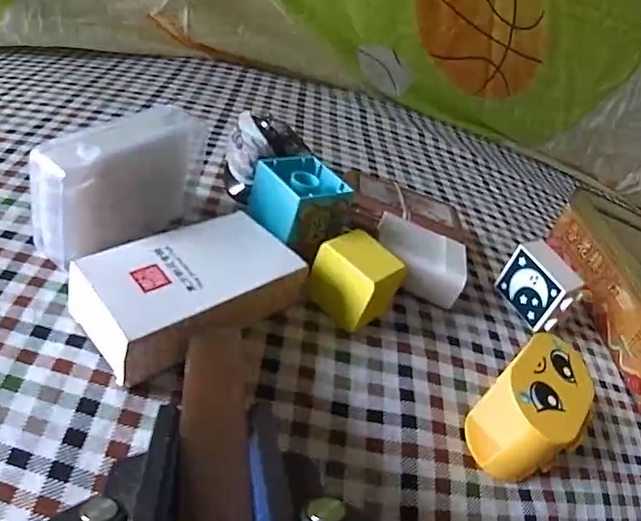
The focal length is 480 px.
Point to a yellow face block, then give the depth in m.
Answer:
(530, 410), 0.151 m

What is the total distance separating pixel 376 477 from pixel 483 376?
0.082m

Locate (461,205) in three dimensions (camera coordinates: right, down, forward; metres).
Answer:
(0.105, -0.041, 0.339)

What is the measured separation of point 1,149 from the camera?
224 millimetres

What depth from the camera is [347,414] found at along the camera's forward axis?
16.3cm

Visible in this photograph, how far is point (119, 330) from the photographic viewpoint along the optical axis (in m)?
0.128

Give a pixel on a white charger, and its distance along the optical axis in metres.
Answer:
[429,257], 0.224 metres

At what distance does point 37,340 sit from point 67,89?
9.91 inches

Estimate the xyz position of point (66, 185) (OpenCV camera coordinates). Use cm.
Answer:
(-8.8, -2.8, 14.7)

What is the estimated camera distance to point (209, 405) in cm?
11.1

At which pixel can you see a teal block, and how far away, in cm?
(299, 196), 19.5 cm

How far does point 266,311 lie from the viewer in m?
0.176

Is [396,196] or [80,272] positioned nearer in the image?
[80,272]

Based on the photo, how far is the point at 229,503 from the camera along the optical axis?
0.089m

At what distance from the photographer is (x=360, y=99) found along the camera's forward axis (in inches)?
17.85

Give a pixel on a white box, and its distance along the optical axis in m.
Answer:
(183, 288), 0.148 m

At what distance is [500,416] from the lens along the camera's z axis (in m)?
0.157

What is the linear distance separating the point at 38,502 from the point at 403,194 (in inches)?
9.51

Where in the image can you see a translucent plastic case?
[110,176]

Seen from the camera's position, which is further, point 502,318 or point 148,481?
point 502,318

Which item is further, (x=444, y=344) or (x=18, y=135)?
(x=18, y=135)

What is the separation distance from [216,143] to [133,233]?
0.384ft

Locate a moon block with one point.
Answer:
(534, 288)
